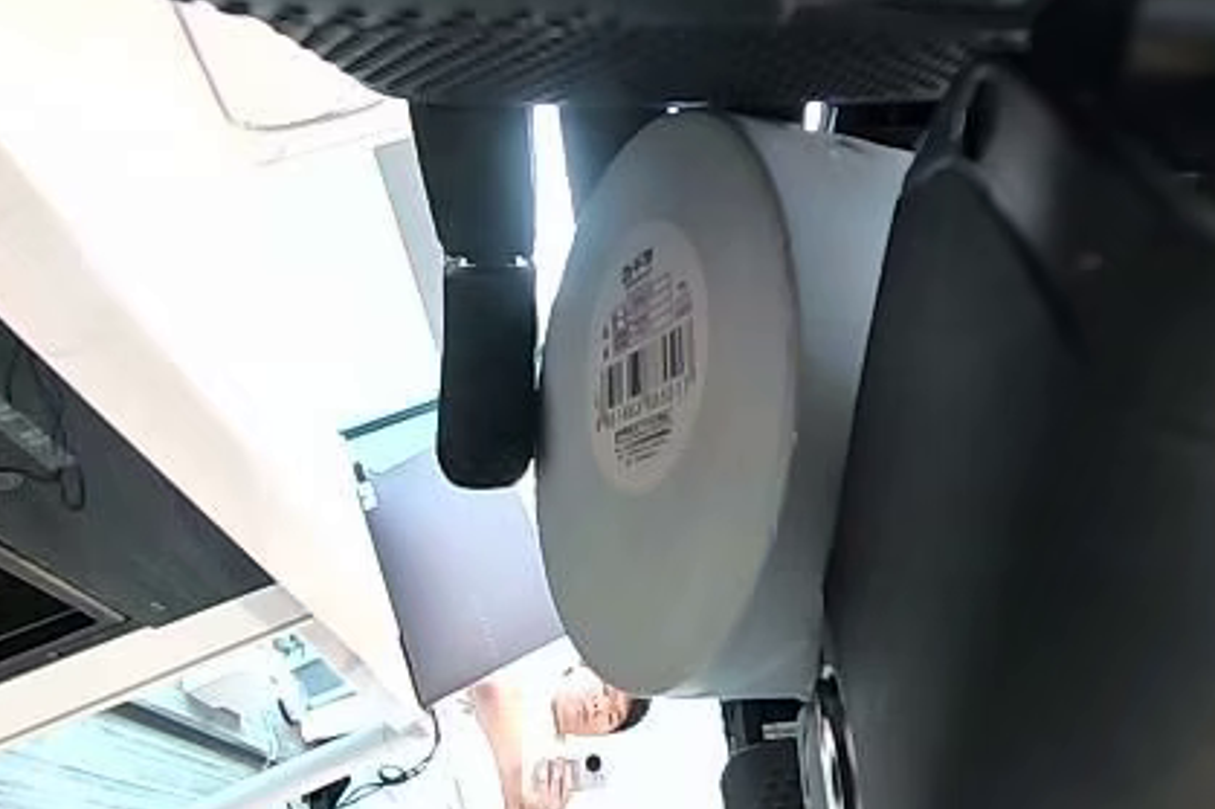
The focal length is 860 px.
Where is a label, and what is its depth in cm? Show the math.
Position in the image: (648, 361)
Edges: (648, 224), (648, 488)
Size in the image = 488 - 224 = 264 px
Real size ≈ 2.9 cm
Distance = focal length × real size / size in the image = 860 × 2.9 / 264 = 9.4 cm
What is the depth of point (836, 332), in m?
0.072
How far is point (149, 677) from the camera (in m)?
0.707
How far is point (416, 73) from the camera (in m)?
0.080
